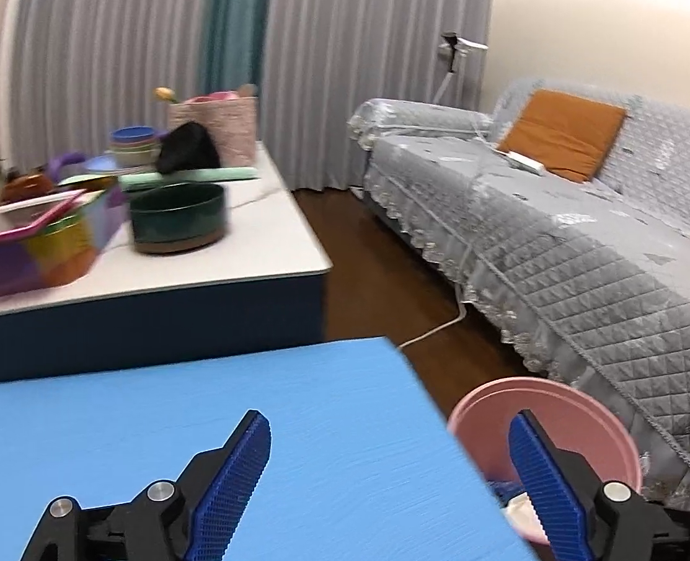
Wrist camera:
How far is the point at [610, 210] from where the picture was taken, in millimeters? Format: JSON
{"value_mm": 831}
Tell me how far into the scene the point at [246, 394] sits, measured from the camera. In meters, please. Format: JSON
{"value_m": 0.374}
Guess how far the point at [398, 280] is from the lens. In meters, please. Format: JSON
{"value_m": 1.319}
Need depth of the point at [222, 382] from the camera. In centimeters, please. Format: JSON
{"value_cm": 38.6}
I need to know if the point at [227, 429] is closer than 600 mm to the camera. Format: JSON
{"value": true}
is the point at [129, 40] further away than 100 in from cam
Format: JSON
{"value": false}
